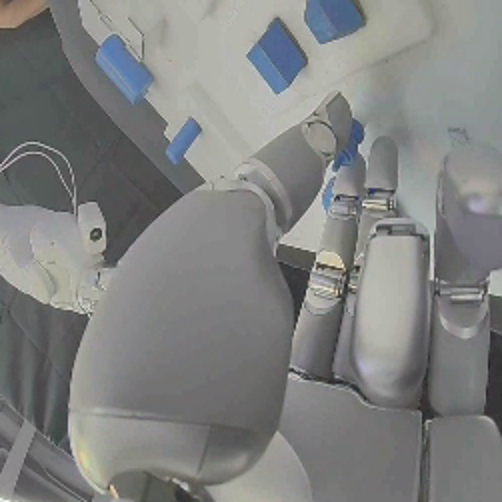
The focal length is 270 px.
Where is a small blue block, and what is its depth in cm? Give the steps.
Position in the image: (279, 59)
Edge pixels: (262, 35), (294, 79)
Span in pixels = √((294 − 262)² + (79 − 35)²) = 54 px
Physical span ≈ 2.1 cm
Depth = focal length × physical span / span in pixels = 270 × 2.1 / 54 = 10.5 cm
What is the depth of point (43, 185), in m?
0.925
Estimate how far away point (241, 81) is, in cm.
17.5
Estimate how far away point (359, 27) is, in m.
0.091
